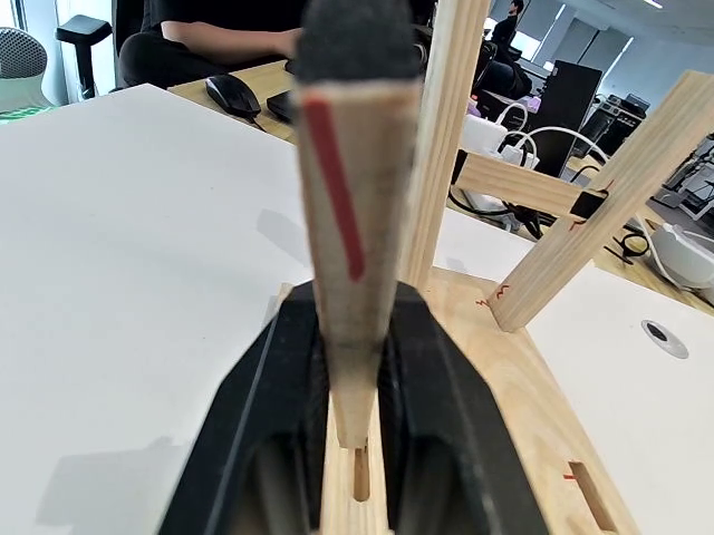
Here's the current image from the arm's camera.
Could you estimate how far the surface at (230, 192) is from the camera?

It's 13.3 inches away.

Distance, the surface at (221, 208) to the surface at (291, 259)?

approx 3.4 inches

Camera-to-surface at (291, 259) range?

The surface at (291, 259) sits about 11.6 inches away.

The surface at (230, 192) and the surface at (201, 100): distance?

The distance is about 10.0 inches.

